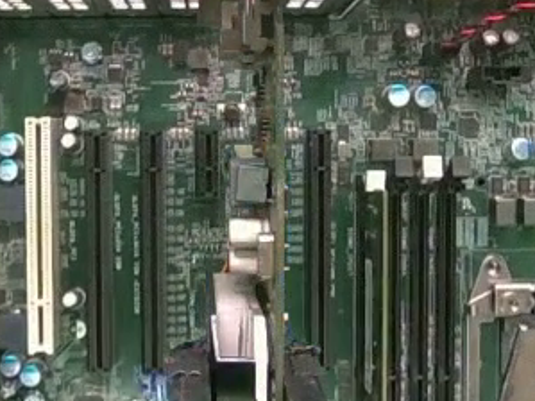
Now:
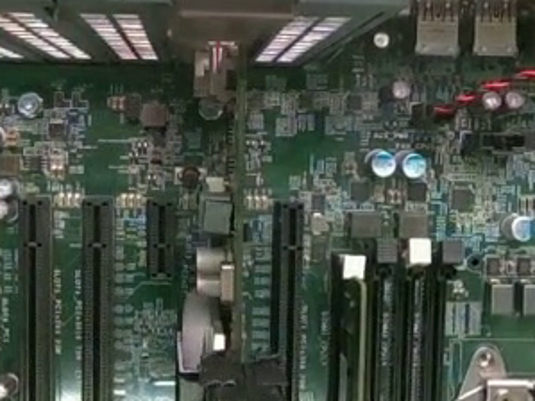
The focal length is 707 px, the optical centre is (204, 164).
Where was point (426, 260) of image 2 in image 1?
[438, 174]
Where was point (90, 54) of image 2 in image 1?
[146, 2]
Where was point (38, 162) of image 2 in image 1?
[99, 102]
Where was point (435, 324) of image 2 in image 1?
[447, 235]
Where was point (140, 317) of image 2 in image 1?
[190, 236]
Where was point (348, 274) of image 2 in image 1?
[370, 188]
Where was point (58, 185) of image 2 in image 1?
[116, 121]
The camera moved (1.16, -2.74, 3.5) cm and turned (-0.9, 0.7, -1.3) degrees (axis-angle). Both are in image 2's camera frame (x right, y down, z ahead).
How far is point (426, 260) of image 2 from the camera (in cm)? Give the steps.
In image 1: (438, 174)
Lens distortion: small
With the camera's turn undone = (438, 174) rotated by (0.9, -0.7, 1.3) degrees = (428, 168)
Disparity in y = 168 - 260 = -92 px
Pixels from centre = 168 - 164 = 4 px
Depth = (focal length * move down - pixels from centre * move ahead) / disparity = (707 * (-2.74) - 4 * 3.5) / (-92) = (-1937.18 - 14) / (-92) = -1951.18 / (-92) = 21.2 cm
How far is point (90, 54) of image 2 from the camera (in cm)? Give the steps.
In image 1: (146, 2)
Lens distortion: small
With the camera's turn undone = (146, 2) rotated by (0.9, -0.7, 1.3) degrees = (141, -11)
Disparity in y = -11 - 54 = -65 px
Pixels from centre = -11 - 164 = -175 px
Depth = (focal length * move down - pixels from centre * move ahead) / disparity = (707 * (-2.74) - (-175) * 3.5) / (-65) = (-1937.18 - (-612.5)) / (-65) = -1324.68 / (-65) = 20.4 cm
